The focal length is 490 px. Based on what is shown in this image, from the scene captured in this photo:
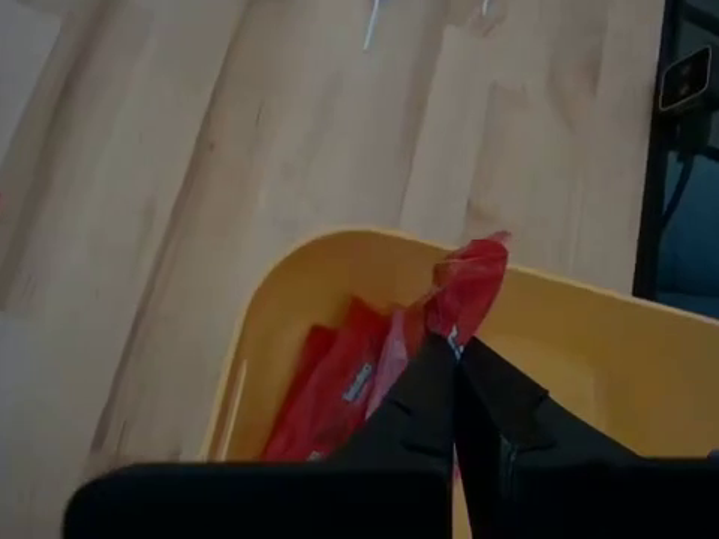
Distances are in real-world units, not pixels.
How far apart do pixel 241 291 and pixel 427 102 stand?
0.614ft

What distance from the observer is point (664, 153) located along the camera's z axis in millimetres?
390

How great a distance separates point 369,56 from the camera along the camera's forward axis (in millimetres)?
346

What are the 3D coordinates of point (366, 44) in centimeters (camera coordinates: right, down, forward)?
(0.5, -16.1, 34.7)

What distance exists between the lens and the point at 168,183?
0.998 ft

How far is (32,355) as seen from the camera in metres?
0.275

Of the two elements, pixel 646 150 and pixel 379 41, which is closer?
pixel 379 41

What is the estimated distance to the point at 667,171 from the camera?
15.25 inches

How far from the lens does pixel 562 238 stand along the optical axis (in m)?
0.357

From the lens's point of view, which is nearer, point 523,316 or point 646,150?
point 523,316

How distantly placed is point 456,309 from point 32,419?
267 millimetres

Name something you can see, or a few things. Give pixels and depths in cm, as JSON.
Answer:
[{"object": "yellow bin", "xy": [695, 360], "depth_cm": 25.7}]

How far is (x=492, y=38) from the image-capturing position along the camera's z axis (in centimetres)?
37.1

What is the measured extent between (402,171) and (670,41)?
0.293 meters

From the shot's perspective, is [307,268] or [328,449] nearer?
[307,268]

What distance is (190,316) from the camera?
295 millimetres

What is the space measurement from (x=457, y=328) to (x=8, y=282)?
276mm

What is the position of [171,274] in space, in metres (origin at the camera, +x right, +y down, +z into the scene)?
(-0.110, 0.003, 0.296)
